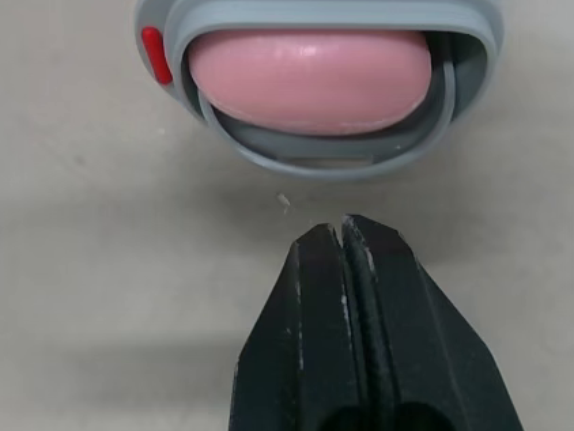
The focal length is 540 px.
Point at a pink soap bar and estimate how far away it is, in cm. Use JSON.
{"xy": [339, 83], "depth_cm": 9.4}
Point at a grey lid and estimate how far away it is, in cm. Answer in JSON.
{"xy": [448, 2], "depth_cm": 9.5}
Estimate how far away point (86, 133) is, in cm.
14.6
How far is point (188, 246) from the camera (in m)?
0.137
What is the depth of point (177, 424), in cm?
12.4
